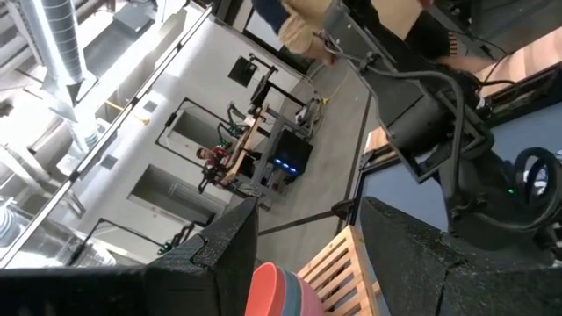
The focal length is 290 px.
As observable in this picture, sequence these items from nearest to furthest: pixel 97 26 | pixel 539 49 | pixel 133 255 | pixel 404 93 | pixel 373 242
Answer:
pixel 373 242, pixel 404 93, pixel 539 49, pixel 97 26, pixel 133 255

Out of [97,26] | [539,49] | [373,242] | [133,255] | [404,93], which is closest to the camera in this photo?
[373,242]

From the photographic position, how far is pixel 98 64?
2629mm

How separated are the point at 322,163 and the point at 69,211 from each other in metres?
3.299

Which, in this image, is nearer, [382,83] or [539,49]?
[382,83]

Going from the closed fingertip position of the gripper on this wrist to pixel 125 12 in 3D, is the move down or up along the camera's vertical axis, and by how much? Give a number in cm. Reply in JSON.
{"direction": "up", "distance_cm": 150.0}

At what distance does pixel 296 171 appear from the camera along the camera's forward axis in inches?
134.02

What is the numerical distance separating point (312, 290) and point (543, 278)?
392 mm

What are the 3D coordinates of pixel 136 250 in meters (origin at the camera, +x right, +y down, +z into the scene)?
(-1.959, 1.206, 3.765)

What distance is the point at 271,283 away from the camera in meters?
0.380

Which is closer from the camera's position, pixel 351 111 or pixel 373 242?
pixel 373 242

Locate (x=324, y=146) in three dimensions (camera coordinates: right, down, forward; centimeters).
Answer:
(47.5, -16.3, 328.7)

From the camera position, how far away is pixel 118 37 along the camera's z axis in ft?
8.992

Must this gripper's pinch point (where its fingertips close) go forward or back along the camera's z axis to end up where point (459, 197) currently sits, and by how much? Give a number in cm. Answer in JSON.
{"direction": "forward", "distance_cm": 13.3}

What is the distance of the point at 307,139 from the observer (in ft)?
12.326

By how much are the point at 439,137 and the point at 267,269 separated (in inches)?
11.17

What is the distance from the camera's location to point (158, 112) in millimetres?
3924

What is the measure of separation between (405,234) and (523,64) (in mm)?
665

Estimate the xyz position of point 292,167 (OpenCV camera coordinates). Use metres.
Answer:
(0.113, 0.082, 3.378)

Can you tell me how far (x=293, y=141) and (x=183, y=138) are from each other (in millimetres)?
1605

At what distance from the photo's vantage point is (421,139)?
0.269 m

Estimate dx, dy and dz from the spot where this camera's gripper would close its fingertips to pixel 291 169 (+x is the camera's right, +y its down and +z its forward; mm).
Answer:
(83, 95, 3283)

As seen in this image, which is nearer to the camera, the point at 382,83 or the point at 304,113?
the point at 382,83

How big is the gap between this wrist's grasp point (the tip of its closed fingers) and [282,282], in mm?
293

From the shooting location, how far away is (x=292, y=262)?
2.475m

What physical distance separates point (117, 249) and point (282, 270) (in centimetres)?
409.3

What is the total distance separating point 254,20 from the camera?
12.529ft
